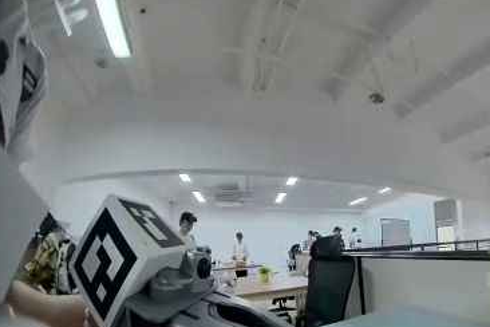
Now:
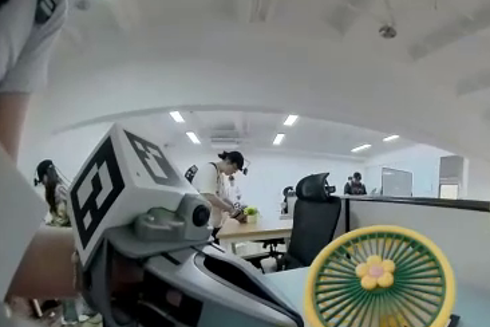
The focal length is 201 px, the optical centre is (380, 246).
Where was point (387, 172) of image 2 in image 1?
[385, 221]
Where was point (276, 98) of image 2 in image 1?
[278, 161]
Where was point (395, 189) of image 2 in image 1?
[395, 237]
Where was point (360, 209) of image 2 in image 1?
[372, 266]
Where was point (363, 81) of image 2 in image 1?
[357, 141]
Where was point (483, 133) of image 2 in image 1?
[470, 174]
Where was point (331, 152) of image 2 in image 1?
[330, 207]
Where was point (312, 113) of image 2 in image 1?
[312, 174]
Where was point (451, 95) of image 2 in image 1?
[437, 145]
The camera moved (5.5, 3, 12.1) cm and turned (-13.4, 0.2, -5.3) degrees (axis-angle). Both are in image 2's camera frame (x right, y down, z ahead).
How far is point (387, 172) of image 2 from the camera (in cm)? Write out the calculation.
Match in image 1: (385, 221)
Lens distortion: small
Corrected for the turn = (385, 221) rotated by (13.4, -0.2, 5.3) degrees = (389, 172)
Parallax in x = 389 - 387 = 2 px, too small to triangulate
Depth by eye ≈ 494.9 cm
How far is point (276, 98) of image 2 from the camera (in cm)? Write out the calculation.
Match in image 1: (278, 161)
Lens distortion: too large to triangulate
Depth by eye ≈ 213.0 cm
